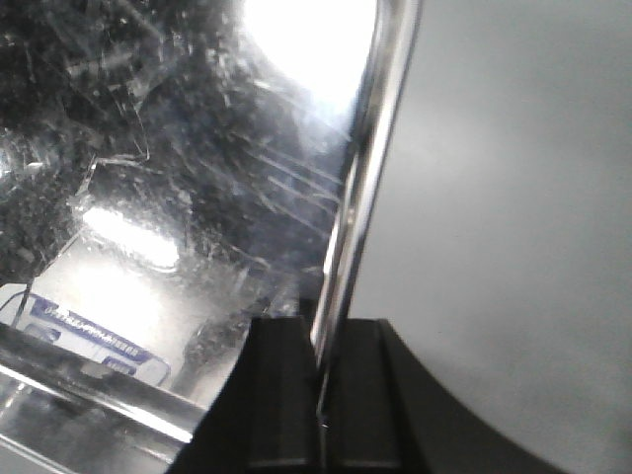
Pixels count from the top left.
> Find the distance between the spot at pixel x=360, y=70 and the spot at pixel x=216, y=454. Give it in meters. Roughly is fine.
0.10 meters
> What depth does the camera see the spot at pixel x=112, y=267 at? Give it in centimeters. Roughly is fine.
16 centimeters
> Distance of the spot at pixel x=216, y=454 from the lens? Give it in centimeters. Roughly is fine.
7 centimeters
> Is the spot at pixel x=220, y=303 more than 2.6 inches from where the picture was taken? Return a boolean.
true
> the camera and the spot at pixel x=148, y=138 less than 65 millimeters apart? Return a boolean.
false
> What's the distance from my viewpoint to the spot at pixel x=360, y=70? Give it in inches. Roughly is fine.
5 inches
